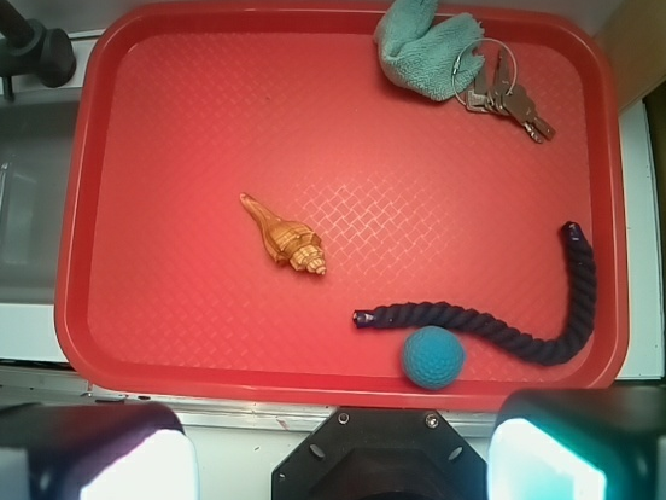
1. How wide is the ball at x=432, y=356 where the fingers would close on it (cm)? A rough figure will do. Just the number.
4
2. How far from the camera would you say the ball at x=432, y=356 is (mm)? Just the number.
256
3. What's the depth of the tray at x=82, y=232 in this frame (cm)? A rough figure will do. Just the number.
30
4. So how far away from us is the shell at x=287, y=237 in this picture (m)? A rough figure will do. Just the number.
0.27
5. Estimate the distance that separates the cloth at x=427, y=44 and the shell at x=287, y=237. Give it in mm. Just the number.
175
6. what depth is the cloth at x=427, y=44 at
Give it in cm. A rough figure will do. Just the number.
28
